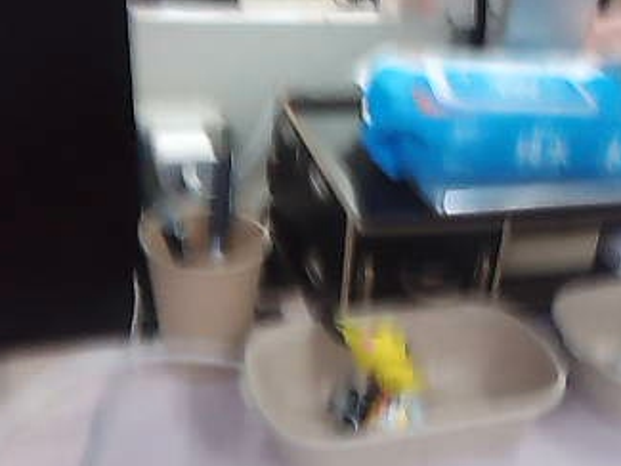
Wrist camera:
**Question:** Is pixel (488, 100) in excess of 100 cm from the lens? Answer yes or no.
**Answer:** no

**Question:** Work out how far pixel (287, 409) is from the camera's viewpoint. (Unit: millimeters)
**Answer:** Roughly 528 mm.

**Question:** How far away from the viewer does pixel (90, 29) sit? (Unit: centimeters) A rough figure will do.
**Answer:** About 47 cm.

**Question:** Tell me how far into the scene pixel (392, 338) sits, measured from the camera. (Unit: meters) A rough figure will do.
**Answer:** Around 0.50 m.

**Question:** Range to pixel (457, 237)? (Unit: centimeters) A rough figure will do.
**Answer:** Around 54 cm.

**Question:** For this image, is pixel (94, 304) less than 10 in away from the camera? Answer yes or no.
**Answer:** no

